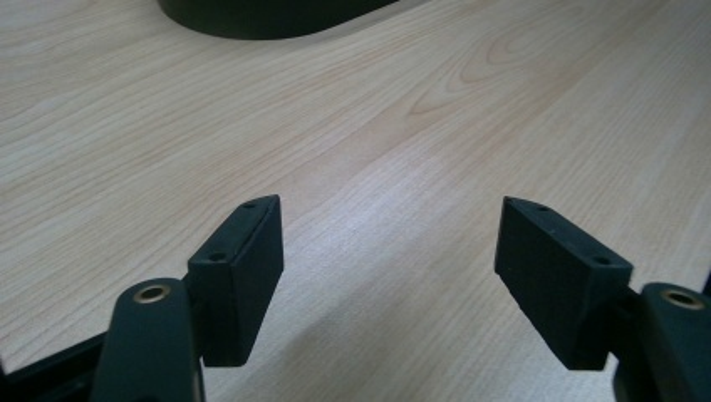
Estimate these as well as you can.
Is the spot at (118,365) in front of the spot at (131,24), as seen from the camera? Yes.
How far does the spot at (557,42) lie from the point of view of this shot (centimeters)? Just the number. 24.7
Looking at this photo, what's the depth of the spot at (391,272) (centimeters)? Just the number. 13.4
